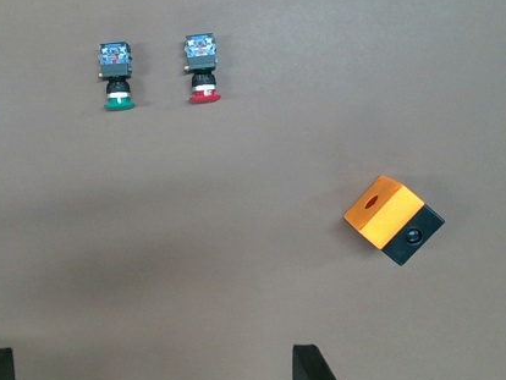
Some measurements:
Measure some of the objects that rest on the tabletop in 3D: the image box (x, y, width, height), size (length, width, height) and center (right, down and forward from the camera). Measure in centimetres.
1. orange and black box: [345, 176, 100, 89], [7.3, 7.2, 7.7], [16.0, 3.0, 59.8] cm

